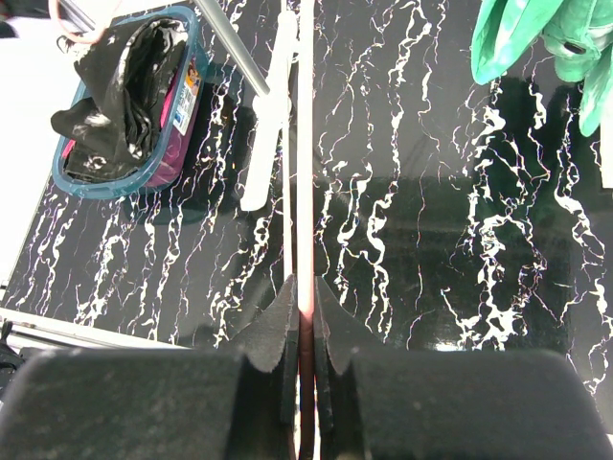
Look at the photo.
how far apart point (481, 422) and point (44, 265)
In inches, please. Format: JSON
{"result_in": 33.4}
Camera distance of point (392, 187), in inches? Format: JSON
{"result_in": 19.8}
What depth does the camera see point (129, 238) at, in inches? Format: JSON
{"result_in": 25.4}
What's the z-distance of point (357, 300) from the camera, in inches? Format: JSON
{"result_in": 18.6}
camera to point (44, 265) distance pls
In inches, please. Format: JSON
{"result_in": 27.7}
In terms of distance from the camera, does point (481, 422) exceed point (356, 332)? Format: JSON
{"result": false}
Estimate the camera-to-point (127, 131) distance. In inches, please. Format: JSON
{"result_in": 22.2}
